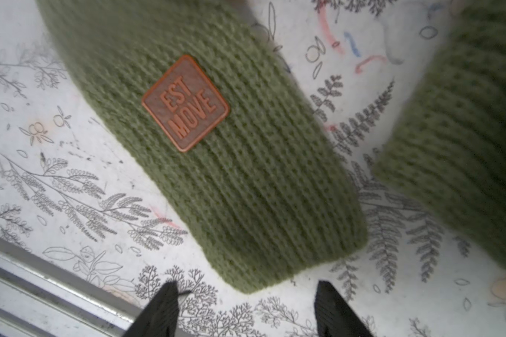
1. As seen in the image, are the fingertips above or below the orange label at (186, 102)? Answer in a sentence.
The fingertips appear below the orange label at (186, 102) in the image.
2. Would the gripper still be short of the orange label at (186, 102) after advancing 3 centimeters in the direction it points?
yes
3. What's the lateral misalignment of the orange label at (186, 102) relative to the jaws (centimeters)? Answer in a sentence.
The left/right displacement of the orange label at (186, 102) relative to the tool tip is 2.8 centimeters to the left.
